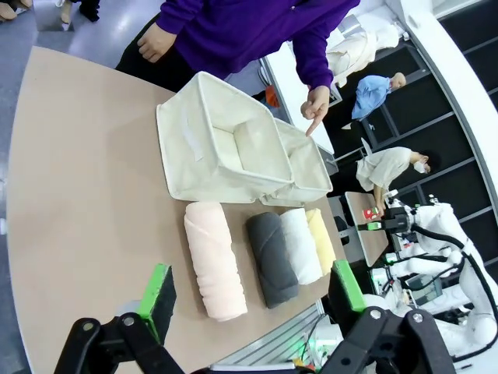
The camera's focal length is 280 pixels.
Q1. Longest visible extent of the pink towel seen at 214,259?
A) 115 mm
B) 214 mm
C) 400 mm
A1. B

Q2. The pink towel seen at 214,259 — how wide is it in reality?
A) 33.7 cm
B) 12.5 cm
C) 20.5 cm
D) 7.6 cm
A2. D

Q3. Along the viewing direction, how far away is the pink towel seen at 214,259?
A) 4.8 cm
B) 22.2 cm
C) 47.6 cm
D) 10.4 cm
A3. C

